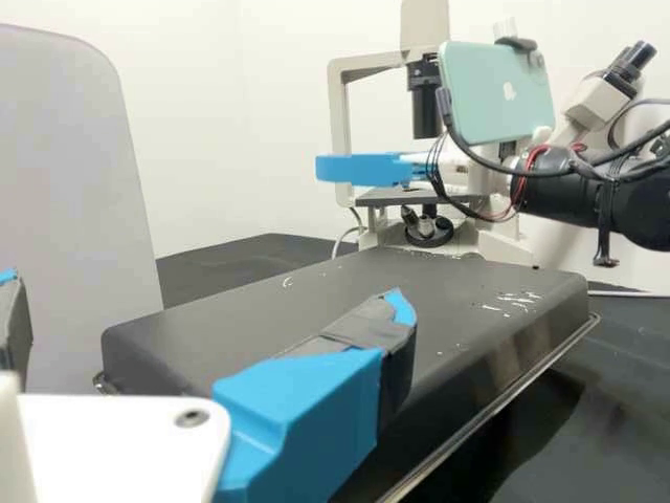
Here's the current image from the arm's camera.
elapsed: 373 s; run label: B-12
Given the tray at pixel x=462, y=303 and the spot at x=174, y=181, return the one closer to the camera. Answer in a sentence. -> Checking the tray at pixel x=462, y=303 against the spot at x=174, y=181, the one with less depth is the tray at pixel x=462, y=303.
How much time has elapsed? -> 373 s
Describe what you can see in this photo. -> Blue gripper fingers with dark wrapping reach in at the bottom and left, in front of a dark upside-down pan or tray on a black surface. Behind it stands a beige microscope, and a black robot arm with a blue-tipped gripper comes in from the right. The wall behind is plain and pale.
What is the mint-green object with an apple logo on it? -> It is an iPhone.
